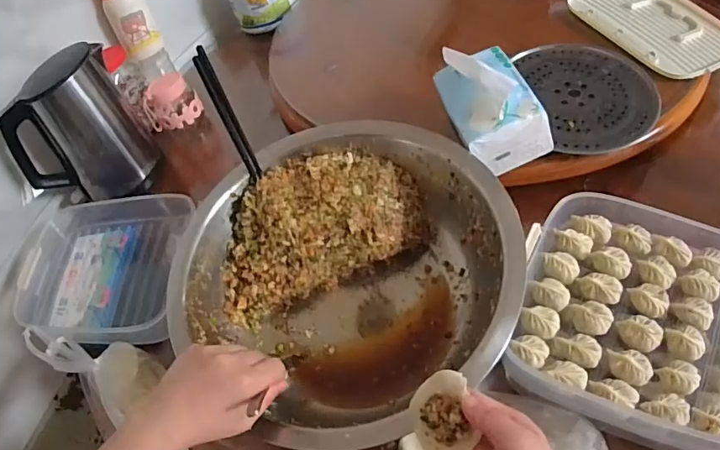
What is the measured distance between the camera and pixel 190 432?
13.35 inches

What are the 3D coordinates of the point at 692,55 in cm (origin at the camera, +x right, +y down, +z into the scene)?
(48.8, -25.0, 61.4)

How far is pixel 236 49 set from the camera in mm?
1158

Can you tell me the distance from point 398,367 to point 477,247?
0.488 ft

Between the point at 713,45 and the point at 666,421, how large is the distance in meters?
0.589

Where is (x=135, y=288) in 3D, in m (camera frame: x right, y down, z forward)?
(-0.296, 0.084, 0.631)

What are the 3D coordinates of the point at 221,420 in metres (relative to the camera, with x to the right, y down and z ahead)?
(-0.103, 0.144, 0.351)

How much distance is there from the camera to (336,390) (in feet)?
1.681

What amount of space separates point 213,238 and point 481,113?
32.1 cm

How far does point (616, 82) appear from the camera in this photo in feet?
2.036

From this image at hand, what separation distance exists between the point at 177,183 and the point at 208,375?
0.665 metres

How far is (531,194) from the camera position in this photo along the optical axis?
1.970 feet

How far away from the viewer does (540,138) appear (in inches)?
20.88

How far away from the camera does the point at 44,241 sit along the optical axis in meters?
0.696

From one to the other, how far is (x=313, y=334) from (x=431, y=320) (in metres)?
0.130

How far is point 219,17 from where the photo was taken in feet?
3.546

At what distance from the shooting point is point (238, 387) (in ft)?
1.177
